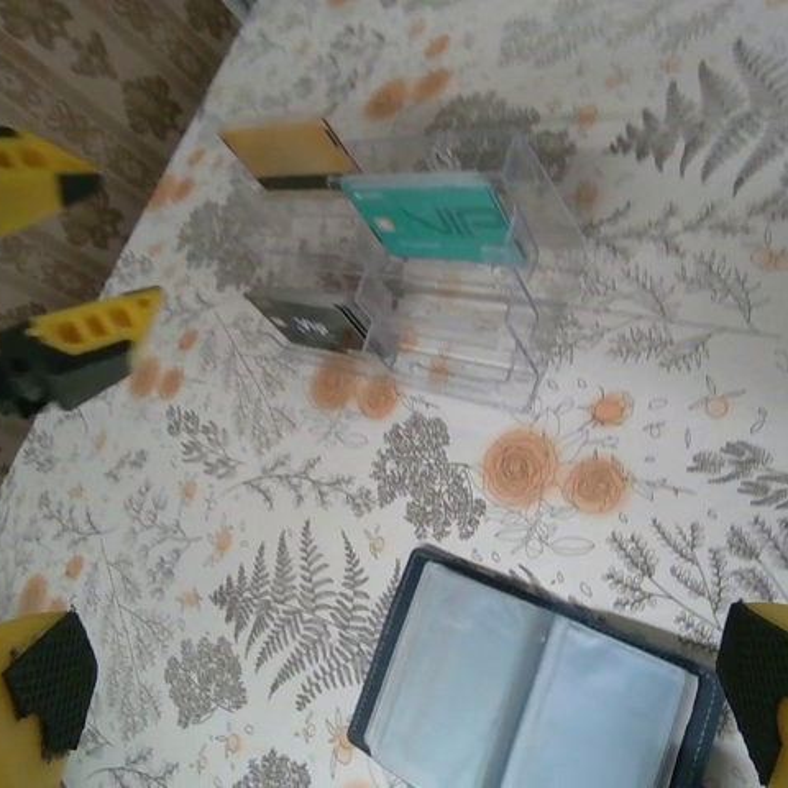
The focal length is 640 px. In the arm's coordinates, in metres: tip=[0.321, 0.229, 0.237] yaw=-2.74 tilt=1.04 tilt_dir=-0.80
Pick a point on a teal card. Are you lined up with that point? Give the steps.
Teal card: at (430, 217)
Spot straight below the gripper: (686, 696)
Offset right in the picture ≈ -0.059 m
Offset up in the picture ≈ 0.214 m
Picture right, in the arm's axes = (cos(yaw), sin(yaw)) = (cos(-2.74), sin(-2.74)) = (-0.920, -0.391)
Picture up, in the arm's axes = (-sin(yaw), cos(yaw)) = (0.391, -0.920)
Move = offset right · picture right + offset up · picture up = -0.059 · (-0.920, -0.391) + 0.214 · (0.391, -0.920) = (0.138, -0.174) m
Target = tip + move = (0.321, 0.229) + (0.138, -0.174) = (0.459, 0.055) m
Length of the move = √(0.138² + (-0.174)²) = 0.222 m
Lined up (within 0.02 m)? 0.222 ≥ 0.02, so no
